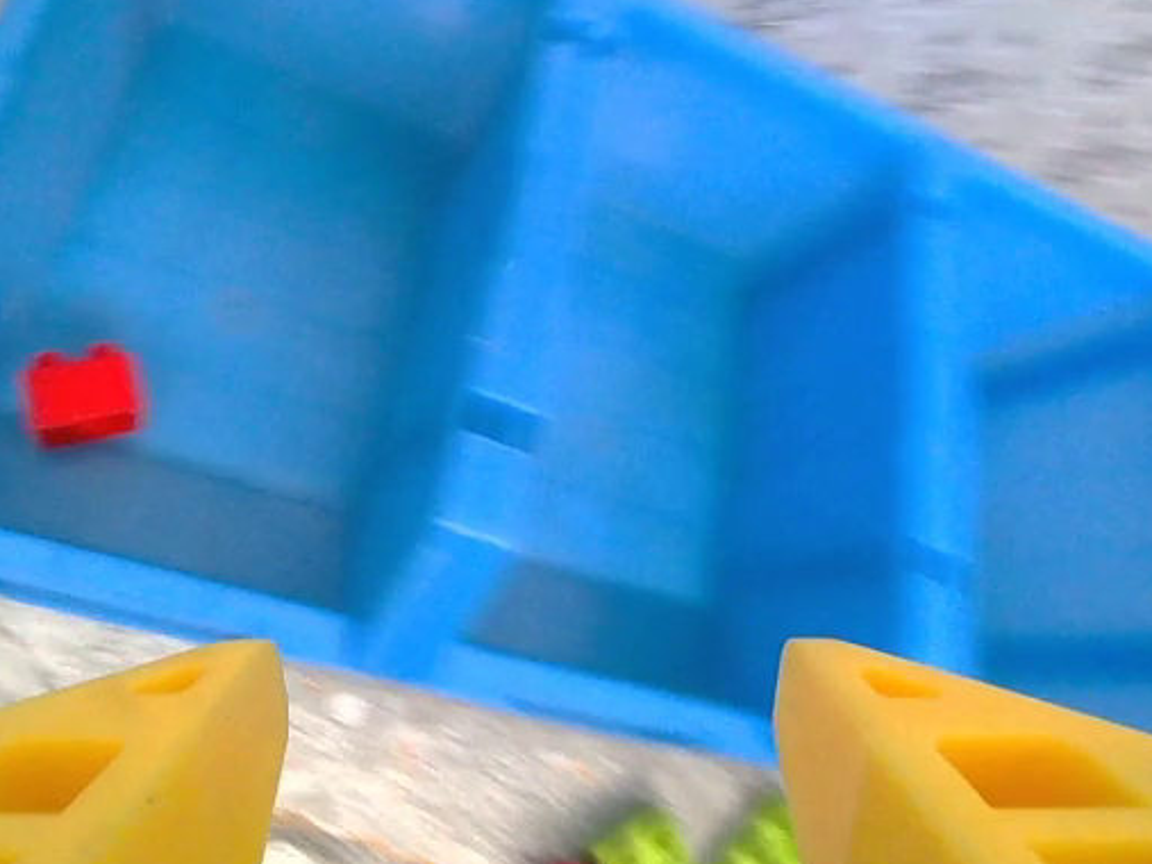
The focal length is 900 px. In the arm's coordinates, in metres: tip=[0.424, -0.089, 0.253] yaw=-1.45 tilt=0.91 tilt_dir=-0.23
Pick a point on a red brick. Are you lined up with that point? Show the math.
Red brick: at (82, 394)
Where the gripper would land if lowered straight down: (247, 706)
Gap right in the picture ≈ -0.064 m
Gap up in the picture ≈ 0.087 m
Picture right, in the arm's axes = (cos(yaw), sin(yaw)) = (cos(-1.45), sin(-1.45)) = (0.121, -0.993)
Picture up, in the arm's axes = (-sin(yaw), cos(yaw)) = (0.993, 0.121)
Move = gap right * picture right + gap up * picture up = -0.064 * (0.121, -0.993) + 0.087 * (0.993, 0.121) = (0.079, 0.074) m
Target = tip + move = (0.424, -0.089) + (0.079, 0.074) = (0.503, -0.015) m
Distance to move = sqrt(0.079^2 + 0.074^2) = 0.108 m
Lined up (within 0.02 m)? 0.108 >= 0.02, so no
